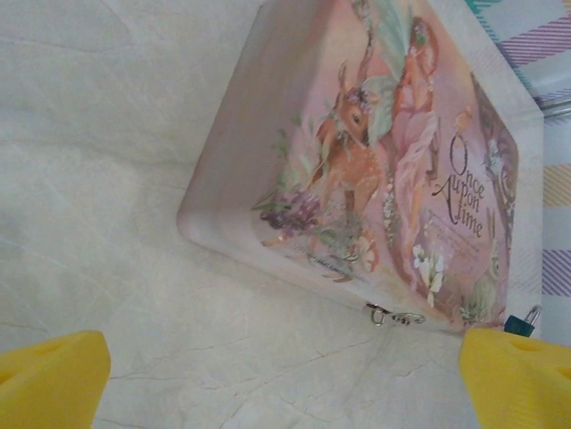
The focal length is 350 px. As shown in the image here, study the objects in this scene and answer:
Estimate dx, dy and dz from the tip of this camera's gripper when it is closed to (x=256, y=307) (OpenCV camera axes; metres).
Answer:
(-0.016, 0.023, 0.130)

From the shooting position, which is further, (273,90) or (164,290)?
(164,290)

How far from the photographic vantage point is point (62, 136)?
15.8 cm

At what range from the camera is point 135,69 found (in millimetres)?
180

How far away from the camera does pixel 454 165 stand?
22.5 cm

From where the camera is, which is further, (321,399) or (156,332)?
(321,399)

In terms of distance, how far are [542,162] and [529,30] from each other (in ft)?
0.827

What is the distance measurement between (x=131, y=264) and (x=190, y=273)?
33 millimetres

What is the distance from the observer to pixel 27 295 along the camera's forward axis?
146 millimetres

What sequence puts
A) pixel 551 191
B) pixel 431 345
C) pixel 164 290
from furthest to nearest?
pixel 551 191, pixel 431 345, pixel 164 290

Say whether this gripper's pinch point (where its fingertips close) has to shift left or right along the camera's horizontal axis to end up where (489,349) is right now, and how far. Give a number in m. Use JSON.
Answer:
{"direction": "right", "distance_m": 0.048}

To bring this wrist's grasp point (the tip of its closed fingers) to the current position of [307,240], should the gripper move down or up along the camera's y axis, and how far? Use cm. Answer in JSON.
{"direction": "up", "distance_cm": 2.6}

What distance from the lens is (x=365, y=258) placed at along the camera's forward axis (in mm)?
157

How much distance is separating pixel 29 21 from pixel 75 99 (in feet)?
0.116

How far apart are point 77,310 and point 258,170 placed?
0.346 ft

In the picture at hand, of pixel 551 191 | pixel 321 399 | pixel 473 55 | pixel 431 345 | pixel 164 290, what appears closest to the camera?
pixel 164 290

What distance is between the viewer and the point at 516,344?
0.079 metres

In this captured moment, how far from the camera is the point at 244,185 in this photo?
0.143 m

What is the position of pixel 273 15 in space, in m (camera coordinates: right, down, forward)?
(-0.004, -0.118, 0.205)

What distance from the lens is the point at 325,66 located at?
14.5 cm

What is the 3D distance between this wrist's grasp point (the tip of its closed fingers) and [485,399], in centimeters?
5.0

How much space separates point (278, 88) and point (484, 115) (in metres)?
0.186

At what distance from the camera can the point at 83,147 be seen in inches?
6.41

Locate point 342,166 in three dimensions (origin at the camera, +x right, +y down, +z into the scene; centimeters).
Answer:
(2.6, -2.1, 14.9)

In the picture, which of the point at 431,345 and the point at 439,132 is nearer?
the point at 439,132

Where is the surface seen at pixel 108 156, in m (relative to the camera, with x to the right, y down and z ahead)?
(-0.084, -0.029, 0.170)

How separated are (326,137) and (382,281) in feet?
0.238
